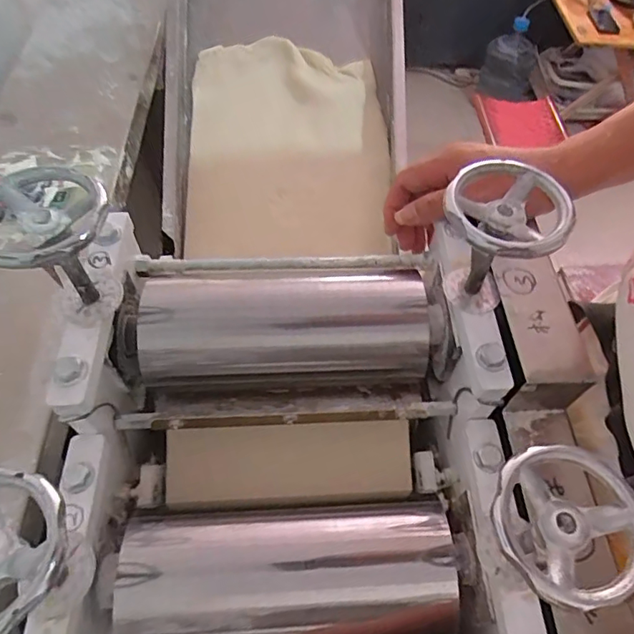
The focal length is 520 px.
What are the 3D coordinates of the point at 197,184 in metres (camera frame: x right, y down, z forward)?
(-0.136, -0.152, 0.590)

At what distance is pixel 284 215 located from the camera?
0.619m

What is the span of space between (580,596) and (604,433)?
18.7cm

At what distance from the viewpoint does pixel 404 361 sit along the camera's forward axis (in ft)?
1.373

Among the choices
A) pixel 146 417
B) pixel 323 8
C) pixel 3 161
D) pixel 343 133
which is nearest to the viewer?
pixel 146 417

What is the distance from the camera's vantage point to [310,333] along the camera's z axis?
1.369ft

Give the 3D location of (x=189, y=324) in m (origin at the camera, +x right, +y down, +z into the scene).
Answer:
(-0.102, 0.006, 0.416)

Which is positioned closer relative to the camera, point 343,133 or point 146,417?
point 146,417

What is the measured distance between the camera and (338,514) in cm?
38.8

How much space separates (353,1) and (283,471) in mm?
689

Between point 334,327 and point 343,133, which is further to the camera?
point 343,133

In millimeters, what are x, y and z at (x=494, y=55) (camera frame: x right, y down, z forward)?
(863, -1273, 2436)

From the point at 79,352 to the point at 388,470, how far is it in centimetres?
28.0

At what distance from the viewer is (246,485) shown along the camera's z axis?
47.6 centimetres

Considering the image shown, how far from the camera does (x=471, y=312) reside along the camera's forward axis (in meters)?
0.386

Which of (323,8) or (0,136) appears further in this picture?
(323,8)

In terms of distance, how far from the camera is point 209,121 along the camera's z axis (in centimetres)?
63.7

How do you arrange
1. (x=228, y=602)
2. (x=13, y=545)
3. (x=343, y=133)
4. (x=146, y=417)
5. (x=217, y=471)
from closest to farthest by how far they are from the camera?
(x=13, y=545) → (x=228, y=602) → (x=146, y=417) → (x=217, y=471) → (x=343, y=133)

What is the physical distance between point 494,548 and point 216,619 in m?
0.189

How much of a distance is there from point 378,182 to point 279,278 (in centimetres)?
23.9

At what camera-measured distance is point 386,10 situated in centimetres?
75.5

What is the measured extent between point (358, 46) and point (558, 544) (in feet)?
2.462

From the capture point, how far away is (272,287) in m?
0.431
